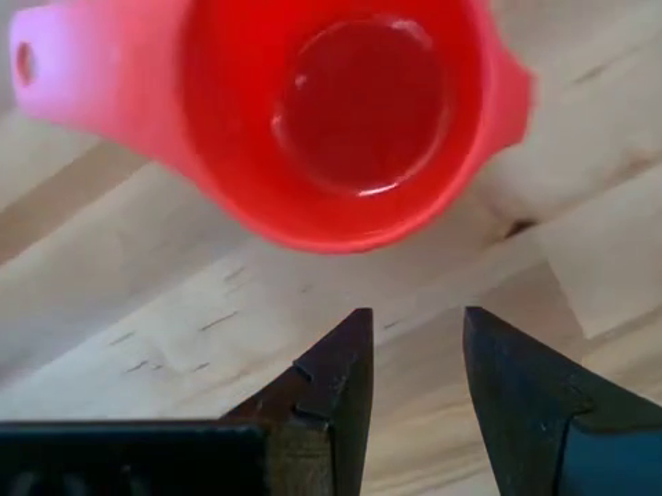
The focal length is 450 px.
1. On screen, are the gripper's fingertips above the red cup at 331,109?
no
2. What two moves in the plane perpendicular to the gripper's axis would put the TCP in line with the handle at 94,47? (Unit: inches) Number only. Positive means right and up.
-3.4, 2.5
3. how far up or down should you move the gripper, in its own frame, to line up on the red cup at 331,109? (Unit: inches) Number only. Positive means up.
1.8
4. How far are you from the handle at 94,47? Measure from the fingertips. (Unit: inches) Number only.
4.4
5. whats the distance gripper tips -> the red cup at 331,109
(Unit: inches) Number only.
3.3
